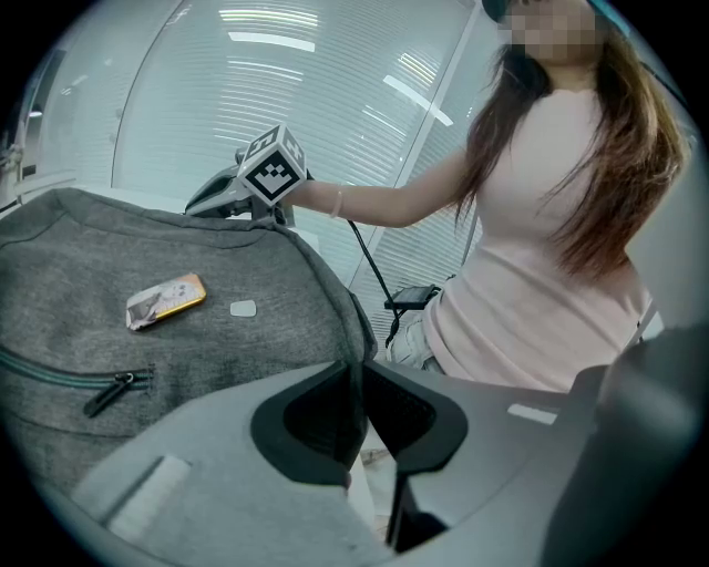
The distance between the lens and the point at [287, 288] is 15.8 centimetres.
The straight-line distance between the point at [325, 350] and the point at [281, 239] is 15.8 centimetres.
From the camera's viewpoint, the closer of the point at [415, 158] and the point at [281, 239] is the point at [281, 239].
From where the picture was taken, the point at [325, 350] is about 11.7 centimetres away.
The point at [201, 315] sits 10.4 centimetres from the camera.
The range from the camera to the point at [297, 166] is 17.8 centimetres.
